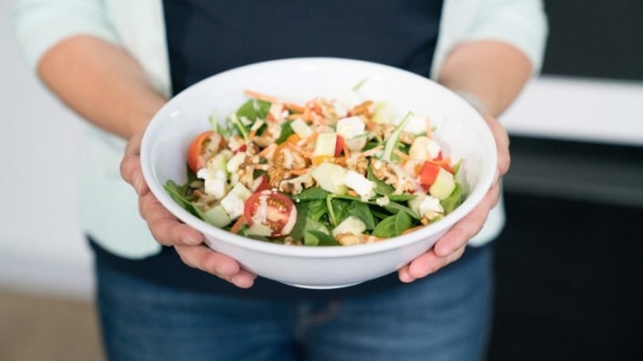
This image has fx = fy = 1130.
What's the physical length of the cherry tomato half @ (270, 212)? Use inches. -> 1.5 inches
